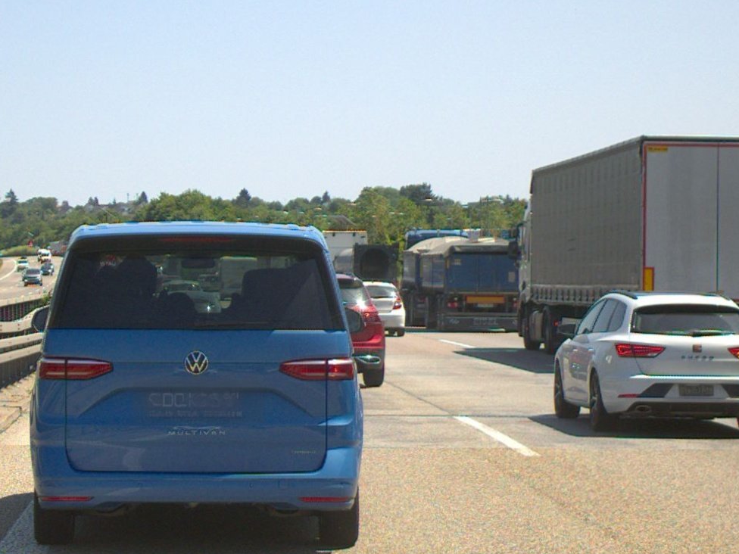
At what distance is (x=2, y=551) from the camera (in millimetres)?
14579

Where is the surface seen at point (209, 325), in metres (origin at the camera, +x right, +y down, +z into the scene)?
(-0.86, 0.26, 13.99)

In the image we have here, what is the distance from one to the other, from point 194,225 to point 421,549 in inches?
90.9

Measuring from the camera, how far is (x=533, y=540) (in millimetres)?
15602

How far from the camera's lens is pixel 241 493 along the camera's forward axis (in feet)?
45.4

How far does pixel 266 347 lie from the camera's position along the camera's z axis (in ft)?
45.7

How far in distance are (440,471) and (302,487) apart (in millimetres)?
6795

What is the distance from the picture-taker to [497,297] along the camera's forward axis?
253 ft

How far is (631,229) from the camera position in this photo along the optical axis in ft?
155

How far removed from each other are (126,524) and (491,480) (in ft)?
19.5

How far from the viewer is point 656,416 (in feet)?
83.3

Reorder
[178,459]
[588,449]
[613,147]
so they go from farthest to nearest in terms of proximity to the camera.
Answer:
[613,147]
[588,449]
[178,459]

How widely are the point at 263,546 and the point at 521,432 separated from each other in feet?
35.6

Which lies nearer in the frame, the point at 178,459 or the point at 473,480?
the point at 178,459

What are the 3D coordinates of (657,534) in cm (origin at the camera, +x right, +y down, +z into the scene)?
(176, 157, 1597)

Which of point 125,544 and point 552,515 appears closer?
point 125,544

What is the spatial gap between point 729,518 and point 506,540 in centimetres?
227

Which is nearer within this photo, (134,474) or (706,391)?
(134,474)

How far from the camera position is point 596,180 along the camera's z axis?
51.6 m

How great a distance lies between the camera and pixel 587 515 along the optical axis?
1714 cm

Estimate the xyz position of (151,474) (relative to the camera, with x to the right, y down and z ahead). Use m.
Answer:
(-1.17, 1.05, 13.91)

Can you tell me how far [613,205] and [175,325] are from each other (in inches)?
1417

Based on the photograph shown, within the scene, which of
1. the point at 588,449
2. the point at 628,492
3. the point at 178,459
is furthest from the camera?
the point at 588,449
